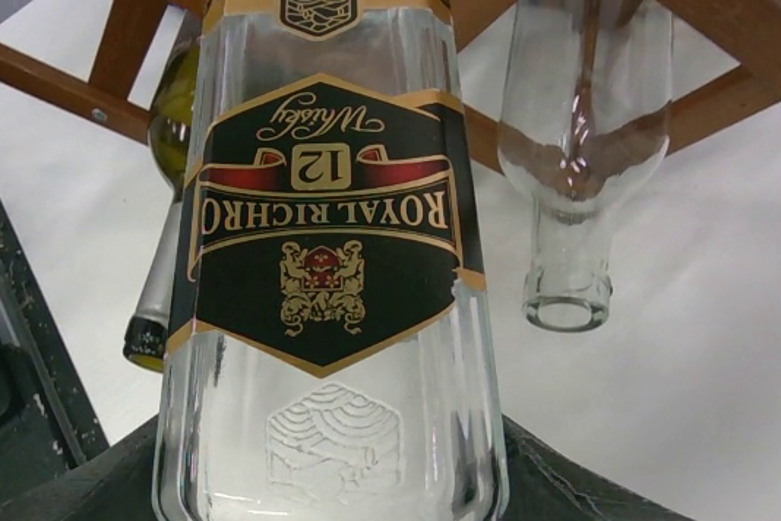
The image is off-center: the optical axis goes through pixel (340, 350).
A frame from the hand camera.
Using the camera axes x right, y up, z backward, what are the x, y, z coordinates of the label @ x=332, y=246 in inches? (-0.1, 0.8, -4.8)
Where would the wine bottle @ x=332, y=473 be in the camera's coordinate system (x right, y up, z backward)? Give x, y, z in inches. (-0.1, -0.8, -4.2)
